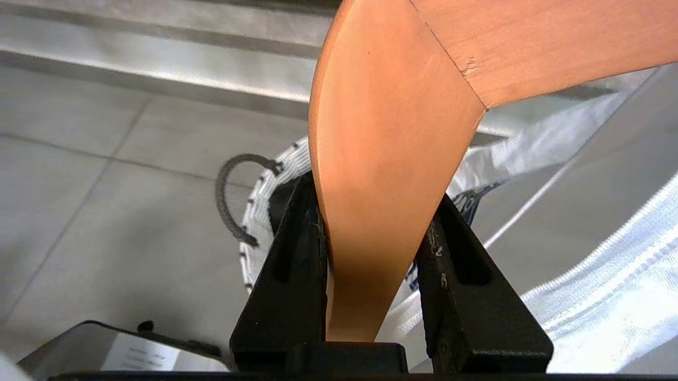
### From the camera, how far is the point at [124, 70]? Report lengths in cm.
The depth is 96.7 centimetres.

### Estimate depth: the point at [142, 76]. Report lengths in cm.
Somewhere near 97.1 centimetres.

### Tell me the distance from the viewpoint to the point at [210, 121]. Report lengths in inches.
About 37.9 inches from the camera.

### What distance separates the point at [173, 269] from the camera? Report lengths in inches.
Roughly 30.5 inches.

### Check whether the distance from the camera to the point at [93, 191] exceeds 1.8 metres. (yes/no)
No

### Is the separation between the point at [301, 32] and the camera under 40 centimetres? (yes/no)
No

